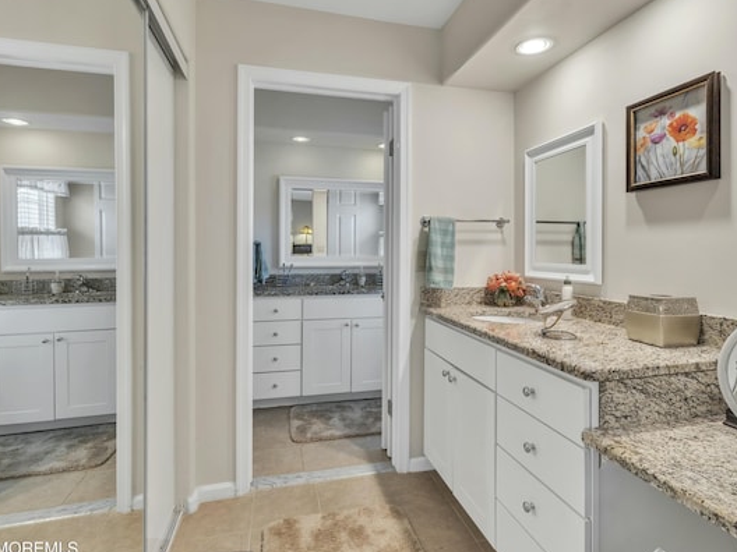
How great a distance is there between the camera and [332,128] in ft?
11.5

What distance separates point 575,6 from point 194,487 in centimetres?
271

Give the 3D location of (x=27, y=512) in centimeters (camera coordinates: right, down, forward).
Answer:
(-62, 43, 81)

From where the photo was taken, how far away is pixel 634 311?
1.45 m

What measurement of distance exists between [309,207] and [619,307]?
9.31 ft

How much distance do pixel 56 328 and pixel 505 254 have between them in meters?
2.15

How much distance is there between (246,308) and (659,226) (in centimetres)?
185

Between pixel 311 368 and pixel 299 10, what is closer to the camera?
pixel 299 10

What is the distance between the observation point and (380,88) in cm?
232

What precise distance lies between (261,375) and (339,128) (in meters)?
2.07

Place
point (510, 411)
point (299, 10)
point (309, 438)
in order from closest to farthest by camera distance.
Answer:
point (510, 411)
point (299, 10)
point (309, 438)

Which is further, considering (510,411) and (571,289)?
(571,289)

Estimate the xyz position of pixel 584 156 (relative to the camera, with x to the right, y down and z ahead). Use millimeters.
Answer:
(1001, -552, 1943)

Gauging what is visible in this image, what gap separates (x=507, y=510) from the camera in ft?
4.93

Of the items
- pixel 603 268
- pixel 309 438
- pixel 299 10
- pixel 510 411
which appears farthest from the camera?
pixel 309 438

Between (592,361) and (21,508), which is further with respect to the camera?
(592,361)

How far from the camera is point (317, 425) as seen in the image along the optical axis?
3066 mm

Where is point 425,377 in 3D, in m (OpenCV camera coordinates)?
(0.32, 0.57, 2.38)

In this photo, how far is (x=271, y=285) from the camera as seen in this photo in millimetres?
3843

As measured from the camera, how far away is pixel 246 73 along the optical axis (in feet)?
7.06

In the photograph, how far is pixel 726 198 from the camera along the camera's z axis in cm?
133

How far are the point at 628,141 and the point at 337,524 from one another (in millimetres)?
2049

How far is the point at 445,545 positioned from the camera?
178cm
